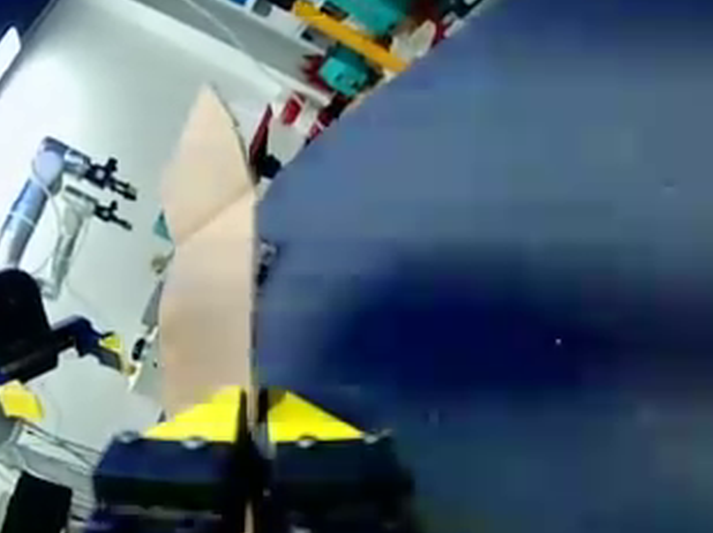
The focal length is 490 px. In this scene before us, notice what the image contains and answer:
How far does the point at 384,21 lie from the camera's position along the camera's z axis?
2.498 m

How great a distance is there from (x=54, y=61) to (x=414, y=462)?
12.664 ft

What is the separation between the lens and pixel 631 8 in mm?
202

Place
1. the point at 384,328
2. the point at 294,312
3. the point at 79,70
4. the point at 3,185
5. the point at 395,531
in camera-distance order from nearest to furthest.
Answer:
1. the point at 395,531
2. the point at 384,328
3. the point at 294,312
4. the point at 3,185
5. the point at 79,70

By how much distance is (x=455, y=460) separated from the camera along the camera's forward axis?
7.96 inches

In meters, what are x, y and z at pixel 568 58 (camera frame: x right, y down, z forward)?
(0.129, -0.112, 0.243)

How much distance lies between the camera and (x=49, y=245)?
213.0 cm

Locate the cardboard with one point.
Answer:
[206,234]

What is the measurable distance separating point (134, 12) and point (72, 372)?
2754mm

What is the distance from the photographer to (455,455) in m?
0.204

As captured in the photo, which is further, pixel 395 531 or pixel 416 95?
pixel 416 95

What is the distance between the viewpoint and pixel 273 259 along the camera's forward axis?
61.6cm

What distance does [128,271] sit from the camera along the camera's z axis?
117.38 inches

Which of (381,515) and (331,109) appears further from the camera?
(331,109)

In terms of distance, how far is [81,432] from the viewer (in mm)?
2645

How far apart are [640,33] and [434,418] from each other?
0.214 metres

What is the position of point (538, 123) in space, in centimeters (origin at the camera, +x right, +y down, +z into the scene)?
(10.6, -7.6, 25.2)

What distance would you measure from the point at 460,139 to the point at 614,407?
22.5 cm
